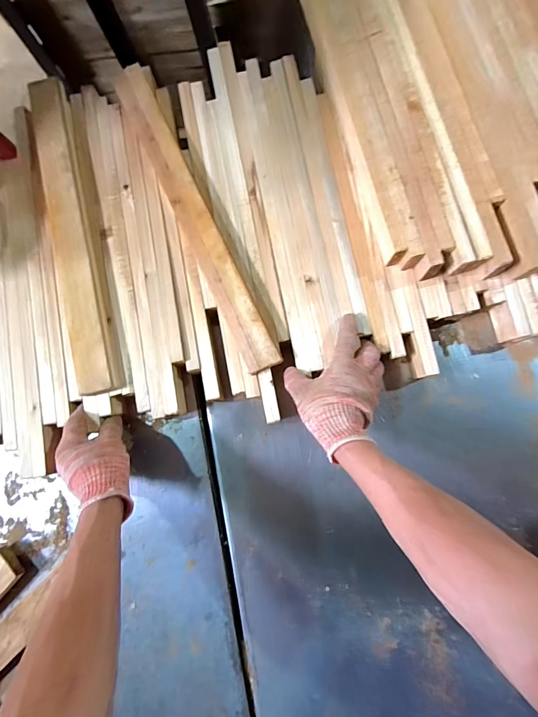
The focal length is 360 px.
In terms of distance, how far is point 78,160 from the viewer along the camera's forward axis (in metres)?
0.552

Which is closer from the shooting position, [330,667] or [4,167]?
[330,667]

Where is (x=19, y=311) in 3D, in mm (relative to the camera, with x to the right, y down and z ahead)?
(-369, -70, 528)

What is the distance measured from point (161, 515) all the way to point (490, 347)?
1.775ft

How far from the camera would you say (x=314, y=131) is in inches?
21.21

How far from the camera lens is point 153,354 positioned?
0.501 metres

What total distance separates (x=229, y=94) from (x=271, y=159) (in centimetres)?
13.1

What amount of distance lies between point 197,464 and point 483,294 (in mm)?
475

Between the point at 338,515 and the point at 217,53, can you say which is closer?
the point at 338,515

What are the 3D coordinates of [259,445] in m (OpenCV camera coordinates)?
(-0.014, 0.128, 0.524)

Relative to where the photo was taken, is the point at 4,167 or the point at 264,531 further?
the point at 4,167

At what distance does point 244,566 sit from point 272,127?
651 millimetres

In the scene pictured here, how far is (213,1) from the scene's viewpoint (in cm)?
84.2

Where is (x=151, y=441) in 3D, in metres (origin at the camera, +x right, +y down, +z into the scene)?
(-0.174, 0.122, 0.525)

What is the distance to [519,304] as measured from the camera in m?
0.485

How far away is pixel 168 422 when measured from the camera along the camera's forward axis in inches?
20.92

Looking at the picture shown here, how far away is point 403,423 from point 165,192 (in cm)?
48.7

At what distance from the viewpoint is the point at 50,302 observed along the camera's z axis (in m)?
0.523

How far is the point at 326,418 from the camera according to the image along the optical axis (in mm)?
425

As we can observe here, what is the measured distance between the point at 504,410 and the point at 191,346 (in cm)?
45.9

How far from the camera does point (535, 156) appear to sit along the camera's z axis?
465 mm
